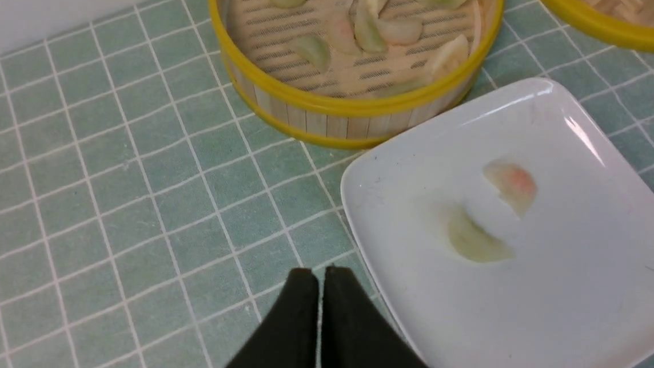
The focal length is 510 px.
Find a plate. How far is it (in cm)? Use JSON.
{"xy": [569, 319], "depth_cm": 40.9}
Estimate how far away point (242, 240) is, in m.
0.44
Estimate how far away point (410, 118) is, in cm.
44.5
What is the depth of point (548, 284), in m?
0.42
